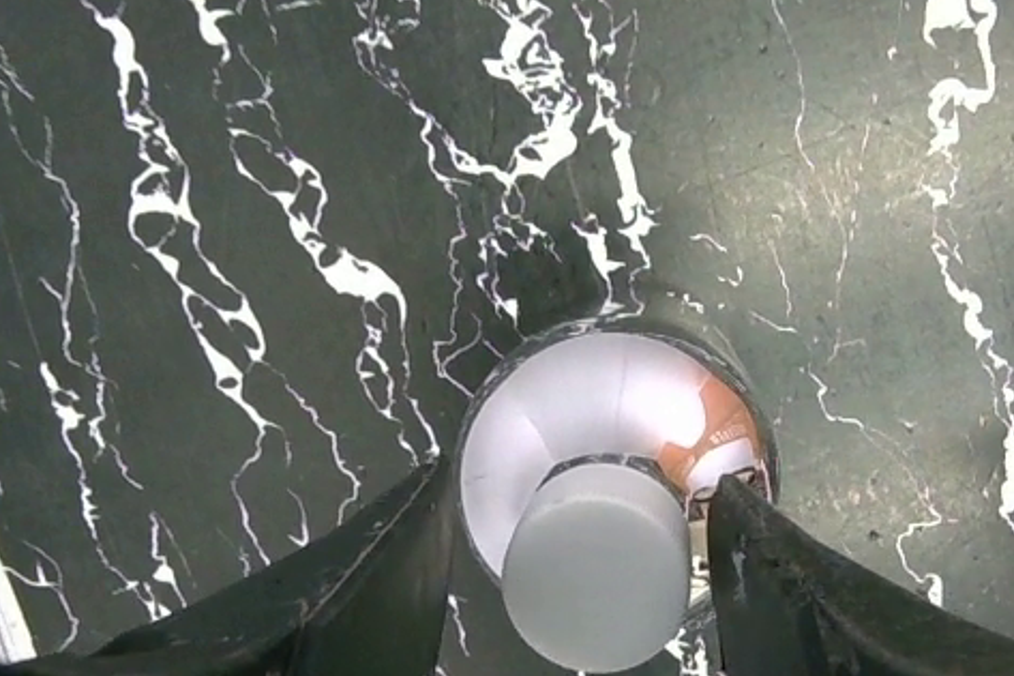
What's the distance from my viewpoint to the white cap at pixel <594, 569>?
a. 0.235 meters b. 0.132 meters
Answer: b
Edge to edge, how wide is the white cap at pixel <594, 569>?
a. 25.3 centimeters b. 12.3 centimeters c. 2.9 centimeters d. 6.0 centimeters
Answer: c
